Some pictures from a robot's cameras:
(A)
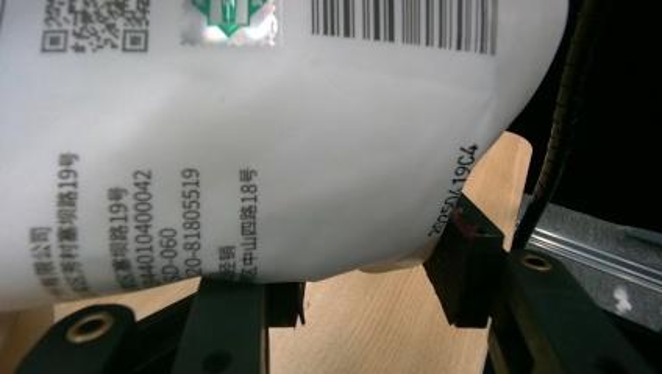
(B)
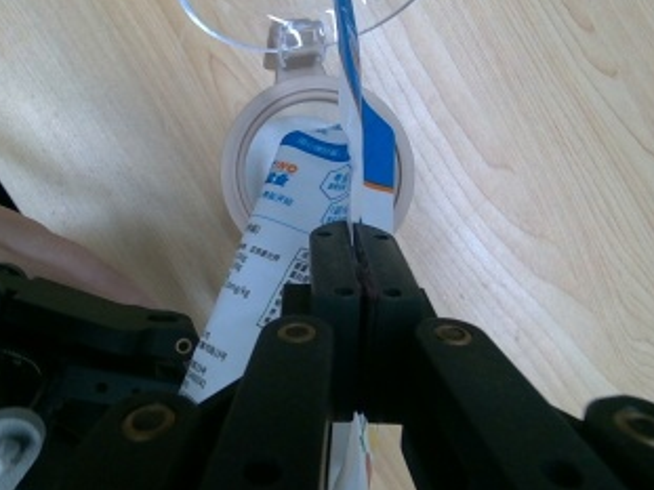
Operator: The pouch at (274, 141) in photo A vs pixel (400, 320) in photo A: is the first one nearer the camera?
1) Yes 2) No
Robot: 1) Yes
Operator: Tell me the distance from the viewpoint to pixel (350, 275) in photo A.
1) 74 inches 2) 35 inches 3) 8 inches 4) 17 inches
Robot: 3) 8 inches
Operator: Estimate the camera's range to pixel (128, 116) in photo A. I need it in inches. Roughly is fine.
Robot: 2 inches
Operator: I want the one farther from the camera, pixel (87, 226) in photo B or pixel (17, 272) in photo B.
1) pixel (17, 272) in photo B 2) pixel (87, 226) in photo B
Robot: 2) pixel (87, 226) in photo B
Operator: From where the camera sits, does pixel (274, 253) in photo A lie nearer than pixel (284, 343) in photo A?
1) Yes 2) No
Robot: 1) Yes
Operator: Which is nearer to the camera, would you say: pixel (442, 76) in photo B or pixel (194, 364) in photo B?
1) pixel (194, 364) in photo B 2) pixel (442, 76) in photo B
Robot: 1) pixel (194, 364) in photo B
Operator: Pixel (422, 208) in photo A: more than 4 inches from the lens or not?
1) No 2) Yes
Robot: 1) No
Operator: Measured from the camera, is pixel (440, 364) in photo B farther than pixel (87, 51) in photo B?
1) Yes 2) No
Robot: 2) No
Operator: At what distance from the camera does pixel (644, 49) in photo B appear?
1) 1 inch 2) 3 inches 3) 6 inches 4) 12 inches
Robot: 4) 12 inches
